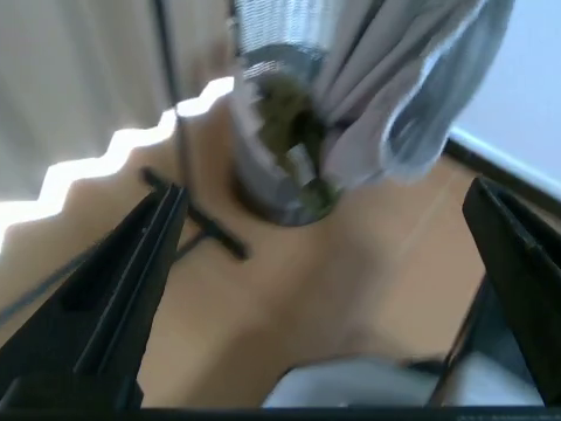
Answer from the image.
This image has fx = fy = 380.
please estimate depth for the surface at (372, 213)
Measure in centimeters. Tell me briefly.

The depth is 107.9cm.

please estimate depth for the surface at (344, 305)
Measure in centimeters. Tell me briefly.

The depth is 91.8cm.

please estimate depth for the surface at (420, 246)
Measure in centimeters. Tell me briefly.

The depth is 104.8cm.

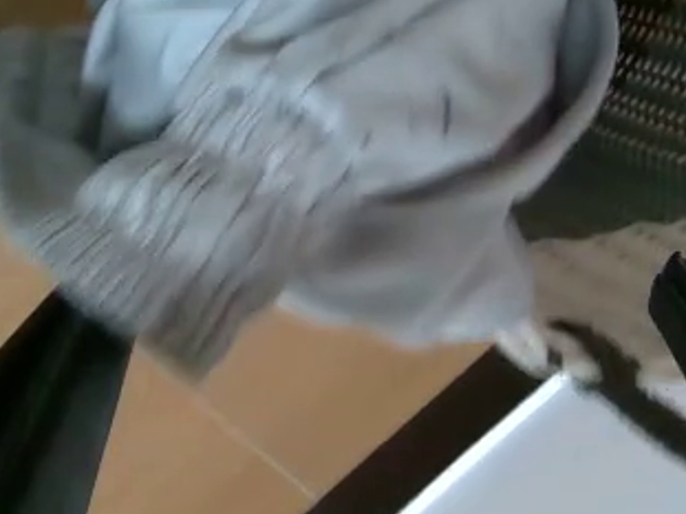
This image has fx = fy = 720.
please estimate depth for the surface at (305, 413)
Measure in centimeters. Tell me briefly.

The depth is 75.4cm.

please estimate depth for the surface at (226, 444)
Measure in centimeters. Tell me briefly.

The depth is 73.9cm.

please estimate depth for the surface at (422, 482)
Measure in centimeters. Tell me briefly.

The depth is 80.4cm.

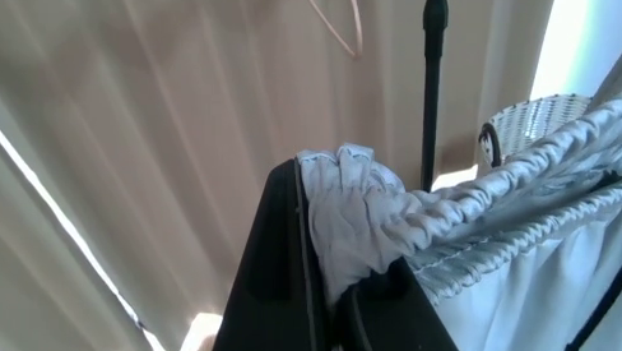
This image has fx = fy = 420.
please estimate depth for the surface at (259, 14)
Measure in centimeters. Tell me briefly.

The depth is 76.8cm.

please estimate depth for the surface at (527, 18)
Measure in centimeters. Tell me briefly.

The depth is 118.5cm.

please estimate depth for the surface at (134, 1)
Measure in centimeters. Tell me briefly.

The depth is 64.5cm.

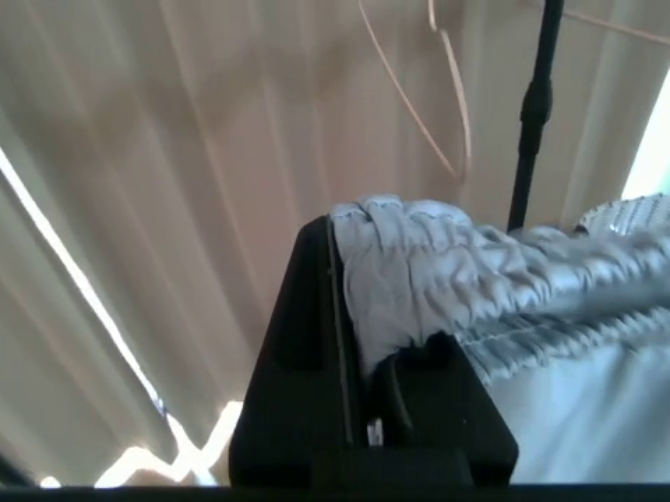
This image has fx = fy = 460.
please estimate depth for the surface at (420, 35)
Measure in centimeters. Tell me briefly.

The depth is 76.8cm.

please estimate depth for the surface at (203, 285)
Measure in centimeters. Tell me briefly.

The depth is 81.8cm.

please estimate depth for the surface at (122, 123)
Measure in centimeters. Tell me briefly.

The depth is 62.0cm.

